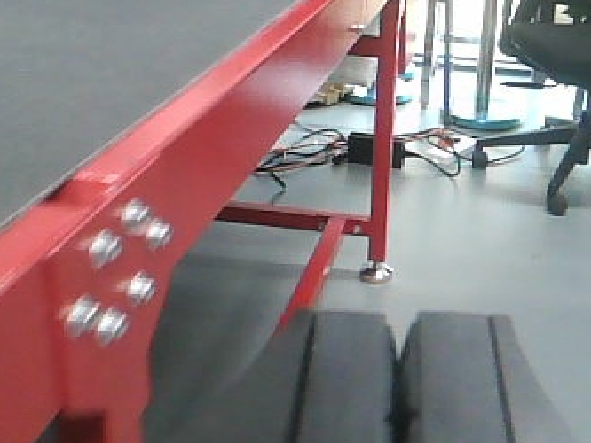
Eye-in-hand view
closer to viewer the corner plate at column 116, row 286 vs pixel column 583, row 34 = corner plate at column 116, row 286
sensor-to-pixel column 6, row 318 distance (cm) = 39.5
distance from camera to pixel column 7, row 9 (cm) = 93.7
